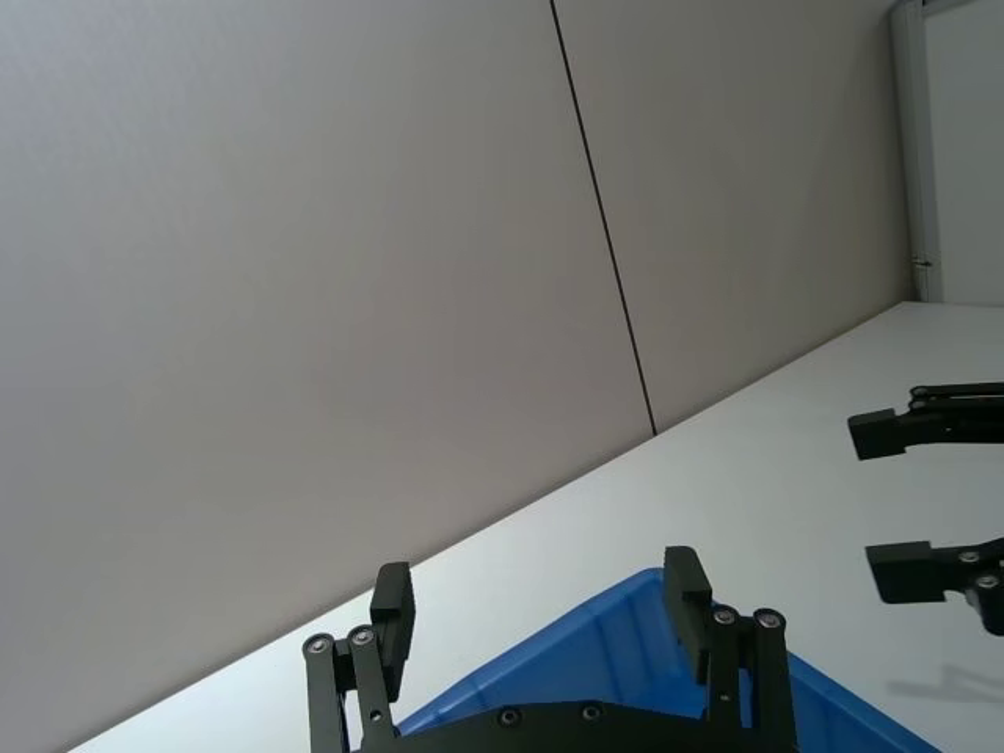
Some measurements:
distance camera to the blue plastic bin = 13 inches
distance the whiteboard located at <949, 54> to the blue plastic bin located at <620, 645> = 28 inches
